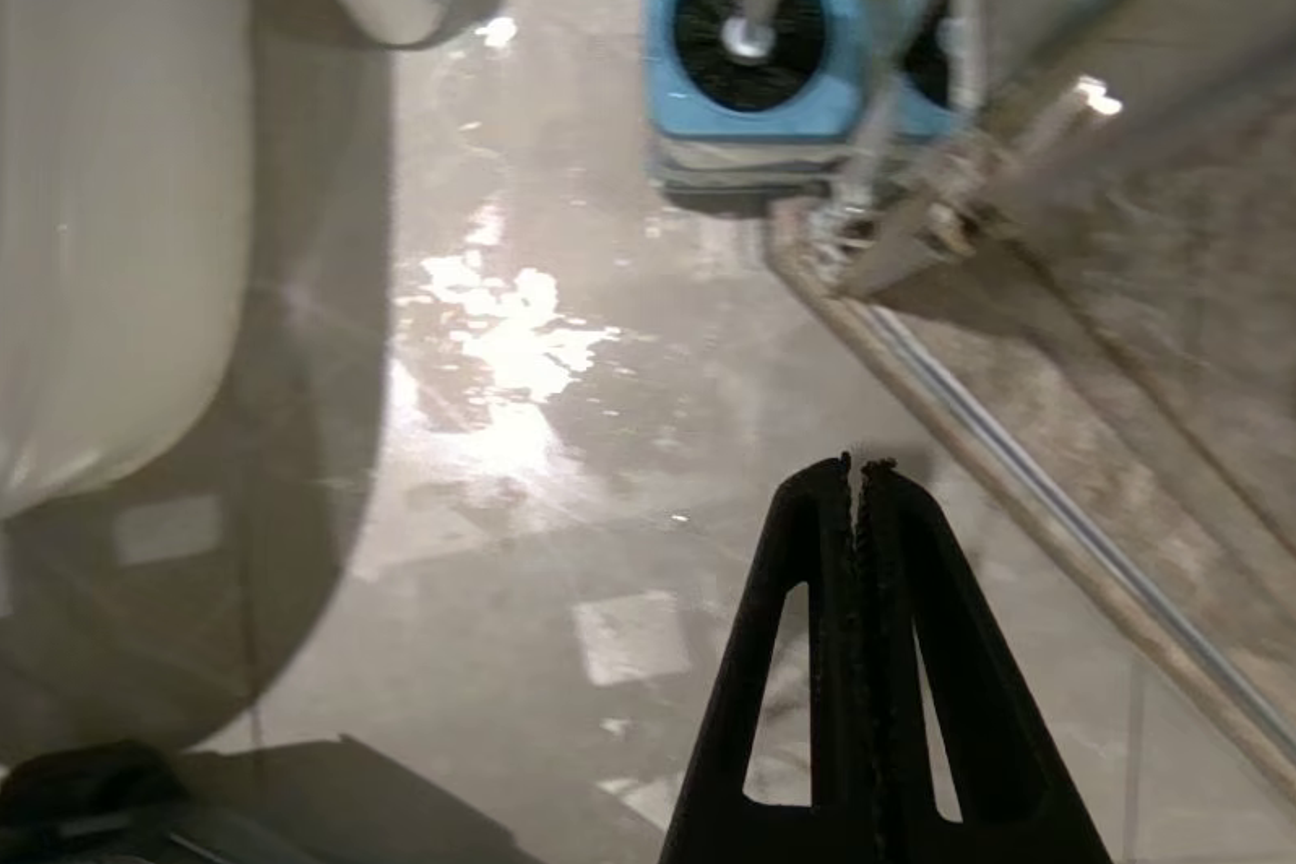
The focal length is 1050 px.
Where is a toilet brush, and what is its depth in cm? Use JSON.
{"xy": [752, 25], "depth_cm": 49.7}
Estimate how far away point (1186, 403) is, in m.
0.686
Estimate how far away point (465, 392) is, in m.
0.674
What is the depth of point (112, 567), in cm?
68.4
